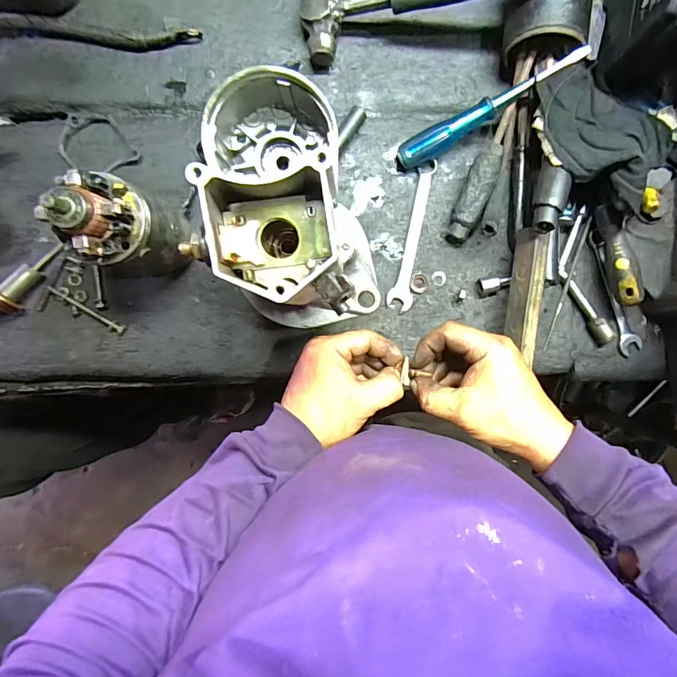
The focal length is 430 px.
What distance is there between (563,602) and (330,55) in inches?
19.39

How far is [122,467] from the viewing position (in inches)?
52.52

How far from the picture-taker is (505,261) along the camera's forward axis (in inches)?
18.46

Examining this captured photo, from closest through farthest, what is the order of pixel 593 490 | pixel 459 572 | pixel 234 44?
pixel 459 572 < pixel 593 490 < pixel 234 44

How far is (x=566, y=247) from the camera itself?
0.455 m

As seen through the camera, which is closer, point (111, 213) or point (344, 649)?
point (344, 649)

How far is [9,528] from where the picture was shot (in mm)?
1411

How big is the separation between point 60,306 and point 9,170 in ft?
0.484

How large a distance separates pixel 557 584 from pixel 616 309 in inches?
14.23

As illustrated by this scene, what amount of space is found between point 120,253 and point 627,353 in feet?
1.713

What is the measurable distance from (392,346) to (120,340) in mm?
302

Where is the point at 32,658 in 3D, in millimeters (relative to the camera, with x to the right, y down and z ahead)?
(-174, 186, 264)

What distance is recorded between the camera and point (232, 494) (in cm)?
32.5

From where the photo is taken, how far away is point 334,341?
1.188 ft

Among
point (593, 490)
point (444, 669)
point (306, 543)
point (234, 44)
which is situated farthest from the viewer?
point (234, 44)

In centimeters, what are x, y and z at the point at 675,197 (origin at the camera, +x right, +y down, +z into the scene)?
(35.5, -14.8, 41.8)

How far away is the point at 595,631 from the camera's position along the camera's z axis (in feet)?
0.604

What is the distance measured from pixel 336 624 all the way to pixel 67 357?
16.98 inches

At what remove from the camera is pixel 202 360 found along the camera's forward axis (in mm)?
489

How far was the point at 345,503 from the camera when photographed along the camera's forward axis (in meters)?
0.252

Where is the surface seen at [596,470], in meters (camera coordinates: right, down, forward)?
(0.194, 0.099, 0.300)

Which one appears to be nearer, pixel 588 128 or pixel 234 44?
pixel 588 128

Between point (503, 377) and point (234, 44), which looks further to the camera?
point (234, 44)
